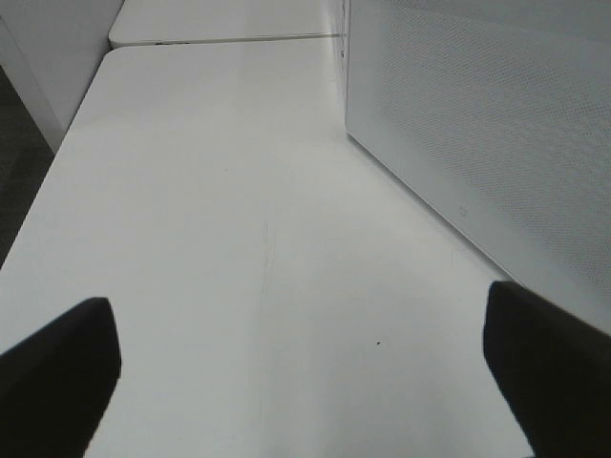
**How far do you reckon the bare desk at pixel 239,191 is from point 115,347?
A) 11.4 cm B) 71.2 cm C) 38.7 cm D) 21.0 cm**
C

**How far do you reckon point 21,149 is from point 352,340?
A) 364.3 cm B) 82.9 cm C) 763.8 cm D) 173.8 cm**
D

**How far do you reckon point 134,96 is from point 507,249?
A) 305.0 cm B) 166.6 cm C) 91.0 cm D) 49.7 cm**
D

